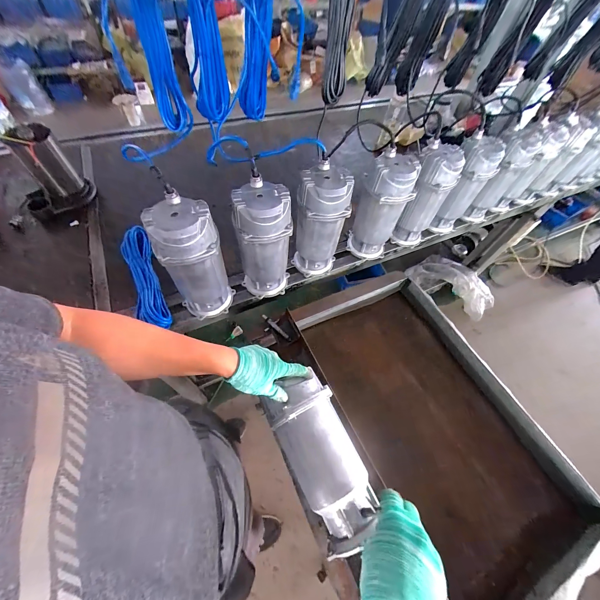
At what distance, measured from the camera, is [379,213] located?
711 millimetres

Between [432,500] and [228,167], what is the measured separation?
3.595 feet

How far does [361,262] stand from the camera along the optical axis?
0.87m

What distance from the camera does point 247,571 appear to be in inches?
14.50

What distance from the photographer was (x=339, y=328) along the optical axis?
85.0 cm

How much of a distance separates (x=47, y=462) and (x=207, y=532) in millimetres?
210

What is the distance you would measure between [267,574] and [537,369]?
1875mm

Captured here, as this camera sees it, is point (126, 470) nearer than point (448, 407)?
Yes

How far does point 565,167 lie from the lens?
3.385 feet

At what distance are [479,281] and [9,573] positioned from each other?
2.02 meters

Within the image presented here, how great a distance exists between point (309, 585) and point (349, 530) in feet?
3.14

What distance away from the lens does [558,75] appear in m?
1.20

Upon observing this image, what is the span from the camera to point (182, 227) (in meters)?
0.50

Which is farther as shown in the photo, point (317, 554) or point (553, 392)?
point (553, 392)

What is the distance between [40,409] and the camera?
183 millimetres

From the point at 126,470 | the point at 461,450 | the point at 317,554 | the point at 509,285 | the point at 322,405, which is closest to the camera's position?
the point at 126,470

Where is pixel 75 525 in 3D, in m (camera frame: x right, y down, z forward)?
(-0.150, 0.150, 0.174)

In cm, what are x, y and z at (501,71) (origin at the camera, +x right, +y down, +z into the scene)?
(77.2, -87.4, 99.6)

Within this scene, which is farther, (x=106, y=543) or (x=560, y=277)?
(x=560, y=277)

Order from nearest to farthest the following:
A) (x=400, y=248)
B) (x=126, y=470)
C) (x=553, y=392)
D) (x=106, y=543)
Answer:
(x=106, y=543)
(x=126, y=470)
(x=400, y=248)
(x=553, y=392)

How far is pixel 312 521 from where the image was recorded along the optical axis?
504 millimetres

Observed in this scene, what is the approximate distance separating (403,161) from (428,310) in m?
0.43

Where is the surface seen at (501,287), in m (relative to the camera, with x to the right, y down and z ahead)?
(1.493, -0.092, 1.928)
